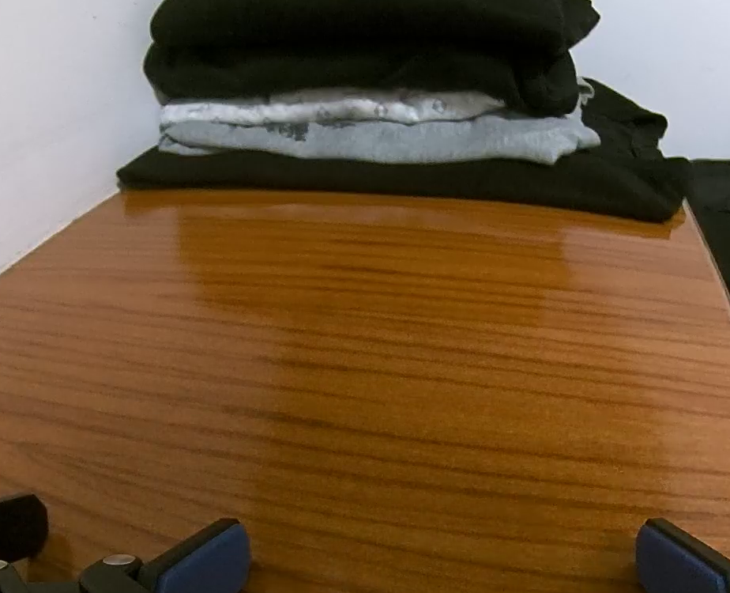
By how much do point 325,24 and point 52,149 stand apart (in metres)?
0.206

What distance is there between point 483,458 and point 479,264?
126 millimetres

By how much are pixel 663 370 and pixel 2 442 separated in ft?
0.814

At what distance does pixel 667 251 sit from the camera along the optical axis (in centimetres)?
27.7

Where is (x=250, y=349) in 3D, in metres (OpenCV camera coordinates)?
(-0.045, 0.020, 0.229)

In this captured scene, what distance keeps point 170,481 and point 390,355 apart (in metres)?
0.091

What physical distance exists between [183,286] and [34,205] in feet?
0.566

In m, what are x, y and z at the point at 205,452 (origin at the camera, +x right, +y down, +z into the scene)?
(-0.052, 0.048, 0.181)

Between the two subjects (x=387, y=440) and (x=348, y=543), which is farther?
(x=387, y=440)

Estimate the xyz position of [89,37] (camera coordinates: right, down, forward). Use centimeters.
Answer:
(-21.0, -20.0, 38.6)

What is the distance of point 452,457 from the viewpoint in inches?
6.68

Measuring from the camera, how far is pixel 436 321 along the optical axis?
0.773 ft

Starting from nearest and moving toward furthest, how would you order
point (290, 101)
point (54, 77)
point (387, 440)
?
point (387, 440) → point (54, 77) → point (290, 101)

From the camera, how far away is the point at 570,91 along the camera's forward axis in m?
0.371

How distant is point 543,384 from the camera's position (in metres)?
0.195

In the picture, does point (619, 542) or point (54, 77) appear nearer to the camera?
point (619, 542)

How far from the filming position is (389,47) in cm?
38.7

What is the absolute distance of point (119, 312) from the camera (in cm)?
26.9

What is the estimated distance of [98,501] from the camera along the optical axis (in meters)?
0.165

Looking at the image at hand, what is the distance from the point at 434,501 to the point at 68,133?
1.227 ft

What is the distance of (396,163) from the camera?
38.4cm

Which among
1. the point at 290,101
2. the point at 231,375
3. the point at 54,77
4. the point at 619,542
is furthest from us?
the point at 290,101
